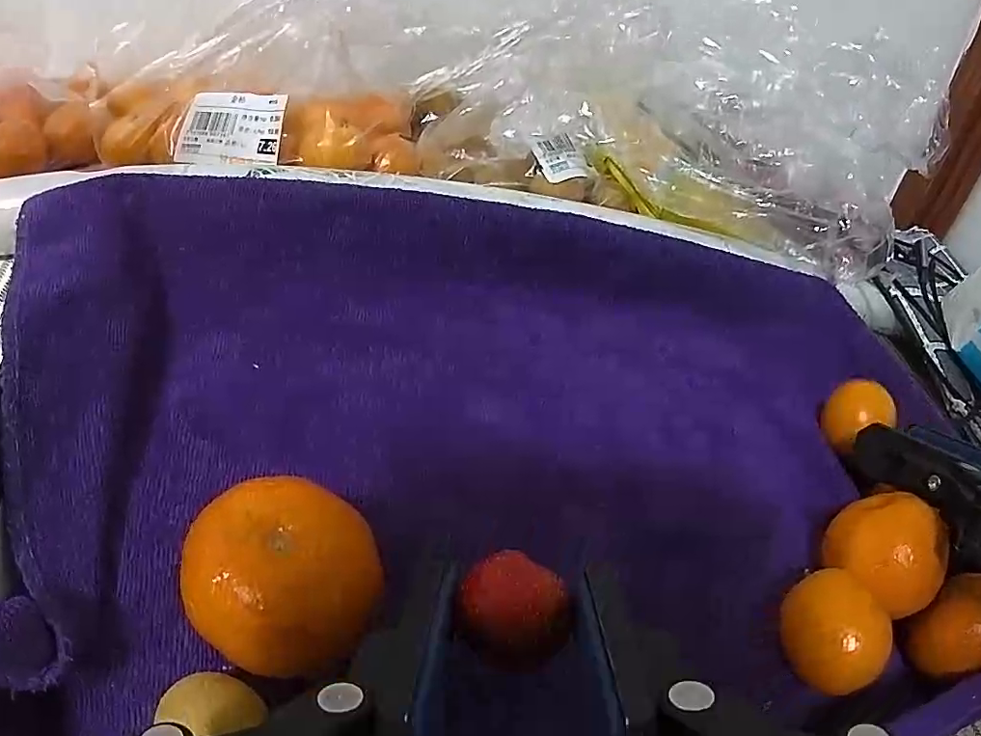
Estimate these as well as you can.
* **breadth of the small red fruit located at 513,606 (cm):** 2.3
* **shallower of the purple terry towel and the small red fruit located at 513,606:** small red fruit
